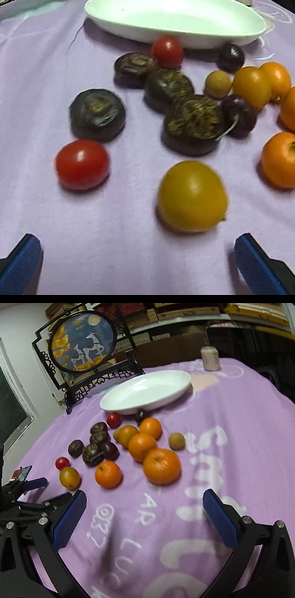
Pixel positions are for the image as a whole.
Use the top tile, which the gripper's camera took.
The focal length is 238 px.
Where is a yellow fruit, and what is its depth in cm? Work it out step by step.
Position in the image: (193, 196)
Opposite edges: (190, 234), (195, 160)
Apparent span = √((195 − 190)² + (234 − 160)²) = 74 px
Physical span ≈ 3.6 cm
Depth = focal length × physical span ÷ apparent span = 238 × 3.6 ÷ 74 = 11.6 cm
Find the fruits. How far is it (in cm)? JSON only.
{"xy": [191, 115], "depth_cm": 14.4}
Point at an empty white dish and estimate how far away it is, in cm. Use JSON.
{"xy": [175, 17], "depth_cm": 30.6}
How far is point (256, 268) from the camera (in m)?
0.08
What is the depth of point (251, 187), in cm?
14.1
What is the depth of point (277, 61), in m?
0.25
